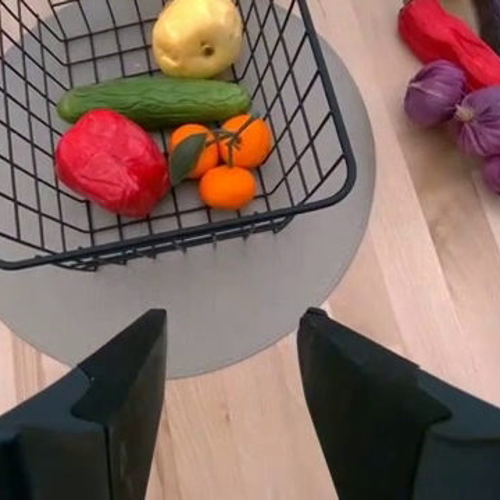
Q: Based on the wrist camera image, which vertical direction must the end effector shift to point directly at the green cucumber?
Answer: up
What distance lies between the yellow pear-shaped fruit and the tips of the gripper? Measure in cm. Leave out the unit.
Answer: 31.9
Gripper aimed at the red pepper at (x=113, y=171), within 3cm? Write 1 for yes and 0 for no.
Answer: 0
Which way should I jog the tool to line it up with the green cucumber, left or right?
Answer: left
